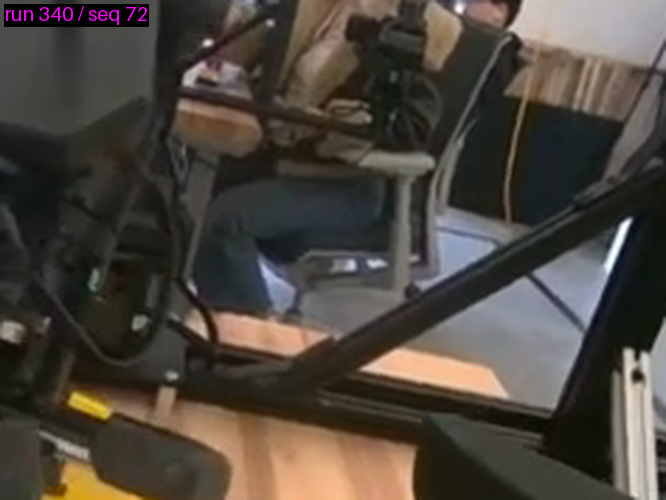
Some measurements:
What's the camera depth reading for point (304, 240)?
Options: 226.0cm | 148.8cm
226.0cm
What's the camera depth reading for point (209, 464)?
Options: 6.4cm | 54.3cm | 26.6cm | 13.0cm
26.6cm
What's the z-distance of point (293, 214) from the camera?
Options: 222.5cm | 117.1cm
222.5cm
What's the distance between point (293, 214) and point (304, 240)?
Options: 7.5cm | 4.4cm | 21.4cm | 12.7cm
7.5cm
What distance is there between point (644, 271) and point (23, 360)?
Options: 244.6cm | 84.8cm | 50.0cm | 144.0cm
50.0cm
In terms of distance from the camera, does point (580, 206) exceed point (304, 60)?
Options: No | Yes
No
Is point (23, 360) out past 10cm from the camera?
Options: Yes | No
Yes
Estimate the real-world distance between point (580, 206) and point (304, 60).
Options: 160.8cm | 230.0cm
160.8cm
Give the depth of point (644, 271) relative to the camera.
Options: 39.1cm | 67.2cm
67.2cm
